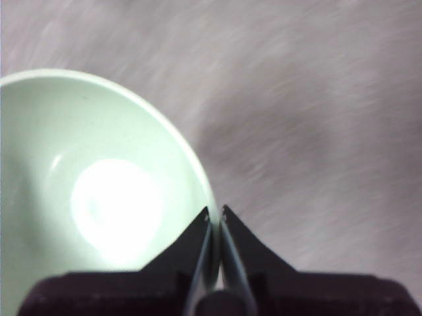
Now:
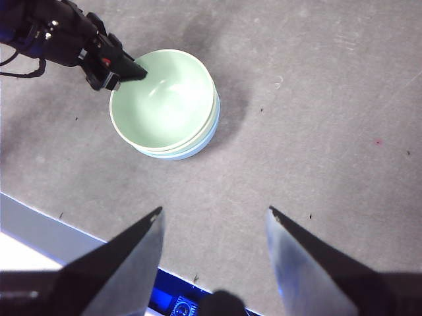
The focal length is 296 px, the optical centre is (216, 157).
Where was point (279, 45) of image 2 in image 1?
[253, 102]
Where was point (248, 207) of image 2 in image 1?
out of view
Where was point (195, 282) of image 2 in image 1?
out of view
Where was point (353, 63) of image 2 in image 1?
[373, 126]
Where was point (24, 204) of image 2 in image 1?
out of view
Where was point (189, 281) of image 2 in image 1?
out of view
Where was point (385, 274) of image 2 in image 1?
on the gripper
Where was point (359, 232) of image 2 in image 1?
out of view
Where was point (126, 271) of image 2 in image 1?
on the gripper
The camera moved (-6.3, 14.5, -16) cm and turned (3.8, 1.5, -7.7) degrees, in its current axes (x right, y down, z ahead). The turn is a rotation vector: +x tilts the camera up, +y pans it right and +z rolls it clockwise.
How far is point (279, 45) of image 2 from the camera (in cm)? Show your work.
Same point in image 1: (253, 102)
Lens distortion: small
With the camera's turn undone = (253, 102) rotated by (-3.8, -1.5, 7.7) degrees = (250, 127)
Shift in y = 127 - 45 = 82 px
Pixels from centre = 127 - 157 = -30 px
Depth = (focal length * move down - pixels from centre * move ahead) / shift = (296 * 14.5 - (-30) * (-16)) / 82 = (4292 - 480) / 82 = 3812 / 82 = 46.5 cm
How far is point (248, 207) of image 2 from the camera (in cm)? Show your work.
Same point in image 1: out of view, so can't triangulate
Estimated depth ~ 39.1 cm
